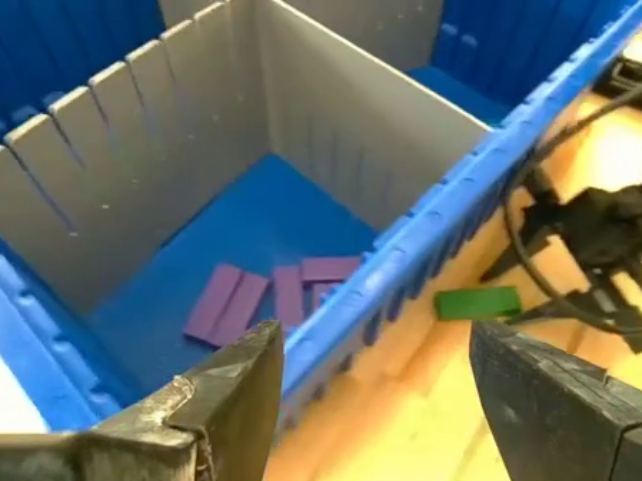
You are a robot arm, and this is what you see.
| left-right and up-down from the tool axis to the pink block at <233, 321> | 10.6 cm left, 13.5 cm down |
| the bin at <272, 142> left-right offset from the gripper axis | 8.6 cm left |
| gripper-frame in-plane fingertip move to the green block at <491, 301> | 12.8 cm right, 12.7 cm down |
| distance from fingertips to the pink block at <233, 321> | 32.0 cm |
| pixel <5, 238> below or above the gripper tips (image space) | above |
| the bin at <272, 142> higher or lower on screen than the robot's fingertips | higher |
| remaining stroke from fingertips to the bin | 42.2 cm |
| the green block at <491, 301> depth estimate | 43.0 cm |
